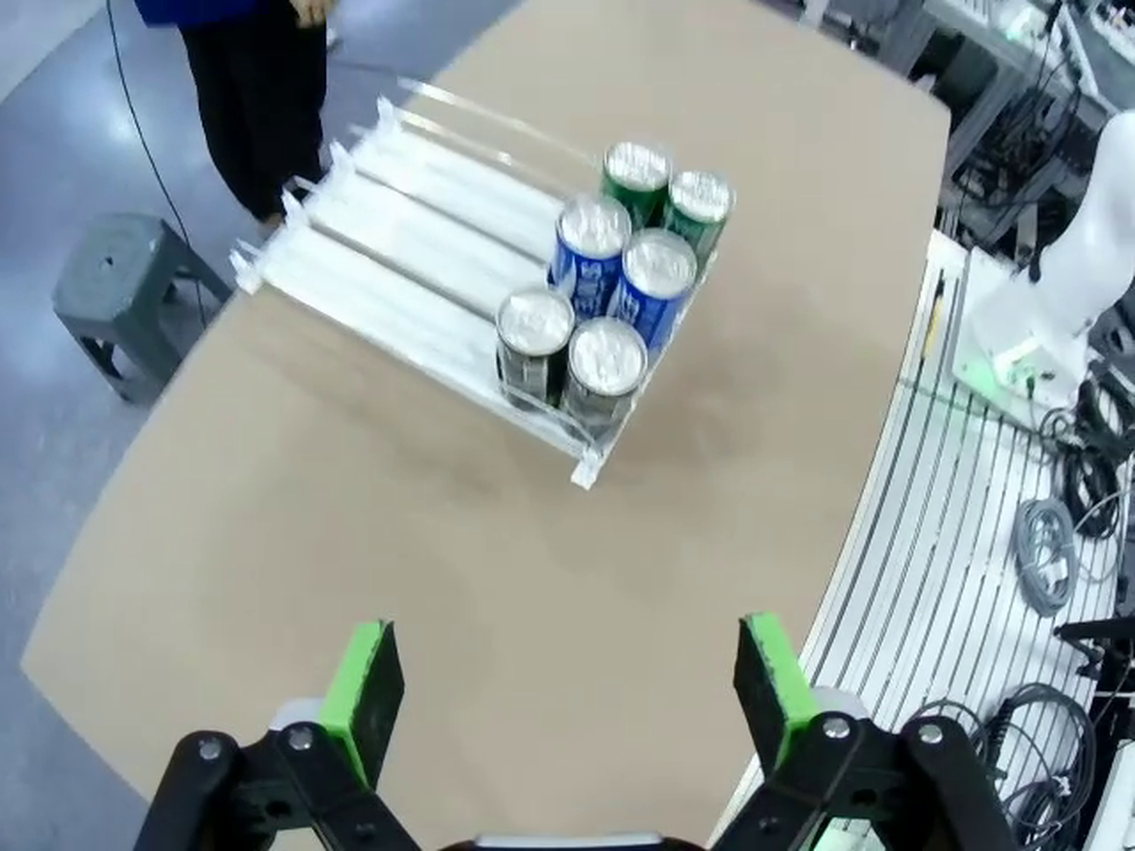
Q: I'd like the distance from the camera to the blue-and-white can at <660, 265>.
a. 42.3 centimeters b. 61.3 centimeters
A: a
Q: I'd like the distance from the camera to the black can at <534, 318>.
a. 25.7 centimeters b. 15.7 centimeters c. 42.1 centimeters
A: c
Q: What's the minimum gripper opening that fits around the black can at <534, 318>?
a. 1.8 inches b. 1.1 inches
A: a
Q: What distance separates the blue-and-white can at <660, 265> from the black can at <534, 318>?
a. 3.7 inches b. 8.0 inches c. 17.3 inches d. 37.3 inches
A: a
